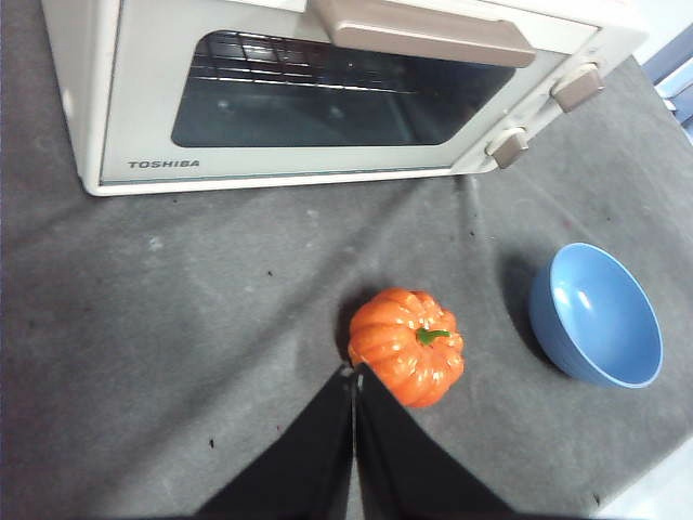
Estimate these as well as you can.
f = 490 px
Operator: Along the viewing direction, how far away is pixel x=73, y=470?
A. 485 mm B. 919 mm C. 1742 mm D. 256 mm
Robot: D
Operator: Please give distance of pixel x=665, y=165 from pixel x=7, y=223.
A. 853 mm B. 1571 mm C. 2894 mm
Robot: A
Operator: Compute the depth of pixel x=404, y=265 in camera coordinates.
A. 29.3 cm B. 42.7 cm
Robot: B
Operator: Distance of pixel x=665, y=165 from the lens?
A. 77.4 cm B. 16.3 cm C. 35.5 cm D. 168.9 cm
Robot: A
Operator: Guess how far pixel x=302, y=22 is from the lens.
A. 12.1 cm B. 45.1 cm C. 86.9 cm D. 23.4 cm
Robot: D
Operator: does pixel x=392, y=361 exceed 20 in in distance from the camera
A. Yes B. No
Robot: B
